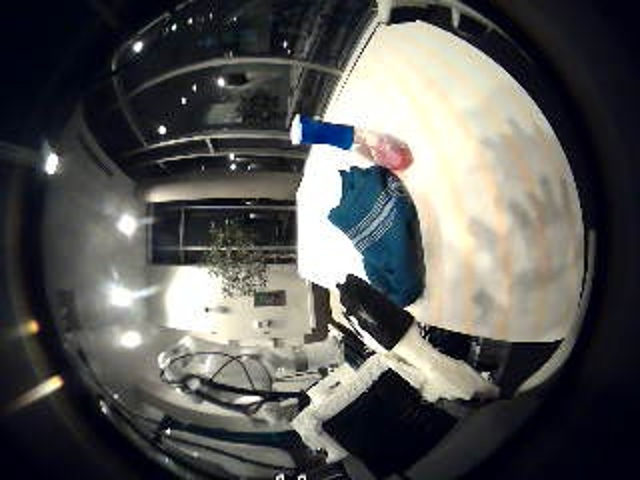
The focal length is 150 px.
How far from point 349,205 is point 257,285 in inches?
96.80

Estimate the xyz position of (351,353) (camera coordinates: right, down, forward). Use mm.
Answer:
(101, 374, 396)

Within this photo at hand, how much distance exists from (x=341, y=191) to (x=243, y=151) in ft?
8.280

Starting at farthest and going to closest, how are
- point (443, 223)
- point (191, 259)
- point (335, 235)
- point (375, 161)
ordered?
point (191, 259)
point (335, 235)
point (375, 161)
point (443, 223)

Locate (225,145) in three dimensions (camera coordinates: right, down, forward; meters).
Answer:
(-1.714, -1.643, 2.225)

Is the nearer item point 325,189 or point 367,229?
point 367,229

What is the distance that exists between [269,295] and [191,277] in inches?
73.12

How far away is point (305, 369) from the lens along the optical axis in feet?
1.273

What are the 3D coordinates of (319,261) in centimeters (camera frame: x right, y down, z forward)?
(0.1, 16.1, 92.2)

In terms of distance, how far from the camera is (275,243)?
3646mm

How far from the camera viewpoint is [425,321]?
0.786 feet

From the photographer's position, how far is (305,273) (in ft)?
4.335

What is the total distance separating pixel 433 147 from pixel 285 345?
395.2 cm

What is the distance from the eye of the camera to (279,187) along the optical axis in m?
2.906

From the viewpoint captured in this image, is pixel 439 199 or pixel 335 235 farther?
pixel 335 235

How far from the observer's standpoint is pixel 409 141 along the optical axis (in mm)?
279

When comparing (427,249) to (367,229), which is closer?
(427,249)

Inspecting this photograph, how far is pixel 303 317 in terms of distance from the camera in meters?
3.200

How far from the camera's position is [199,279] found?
271.8cm

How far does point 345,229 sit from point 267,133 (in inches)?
95.28

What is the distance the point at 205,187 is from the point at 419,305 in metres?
3.390

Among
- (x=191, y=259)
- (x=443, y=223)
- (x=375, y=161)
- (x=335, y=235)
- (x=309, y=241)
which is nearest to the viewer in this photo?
(x=443, y=223)

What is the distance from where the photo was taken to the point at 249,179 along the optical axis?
2698 mm
